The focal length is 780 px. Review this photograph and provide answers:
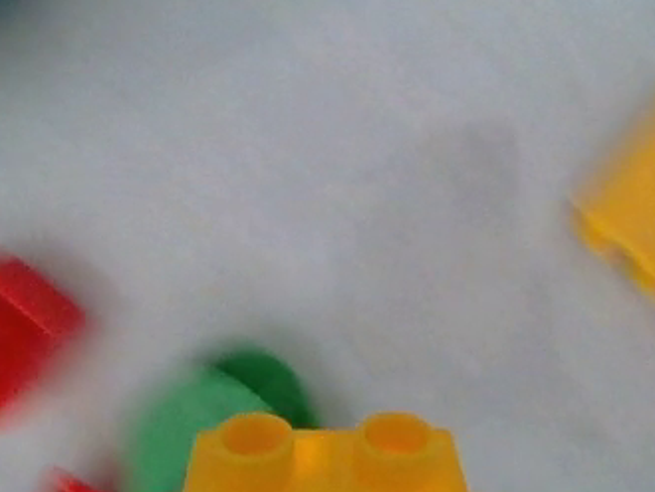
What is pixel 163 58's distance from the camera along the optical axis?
0.201m

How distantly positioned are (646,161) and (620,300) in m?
0.036

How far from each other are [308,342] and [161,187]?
0.183 feet

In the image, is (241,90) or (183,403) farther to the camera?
(241,90)

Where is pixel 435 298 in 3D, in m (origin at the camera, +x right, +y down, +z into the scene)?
(0.027, 0.013, 0.196)

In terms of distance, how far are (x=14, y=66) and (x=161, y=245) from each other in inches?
2.46

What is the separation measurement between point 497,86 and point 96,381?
0.430 ft

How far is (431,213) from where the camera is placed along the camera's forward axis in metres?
0.194

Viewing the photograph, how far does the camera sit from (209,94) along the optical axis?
0.200 m

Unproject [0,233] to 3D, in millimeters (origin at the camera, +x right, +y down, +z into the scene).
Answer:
(-90, -4, 212)

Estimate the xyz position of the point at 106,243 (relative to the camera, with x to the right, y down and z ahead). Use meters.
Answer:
(-0.059, -0.001, 0.208)

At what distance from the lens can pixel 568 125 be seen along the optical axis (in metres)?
0.187

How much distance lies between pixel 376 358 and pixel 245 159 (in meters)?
0.061

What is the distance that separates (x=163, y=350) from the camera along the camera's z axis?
0.683 feet

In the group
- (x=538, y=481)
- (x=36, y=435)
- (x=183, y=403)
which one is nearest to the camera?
(x=183, y=403)

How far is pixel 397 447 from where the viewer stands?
7.9 cm

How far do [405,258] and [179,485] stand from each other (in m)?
0.077

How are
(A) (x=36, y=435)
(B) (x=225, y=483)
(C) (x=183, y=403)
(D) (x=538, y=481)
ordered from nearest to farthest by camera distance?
(B) (x=225, y=483)
(C) (x=183, y=403)
(D) (x=538, y=481)
(A) (x=36, y=435)

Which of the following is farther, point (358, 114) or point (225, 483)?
point (358, 114)

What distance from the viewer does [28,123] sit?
20.8 cm

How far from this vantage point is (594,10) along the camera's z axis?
0.604 feet

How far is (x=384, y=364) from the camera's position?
7.85 inches

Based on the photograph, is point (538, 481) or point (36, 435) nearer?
point (538, 481)
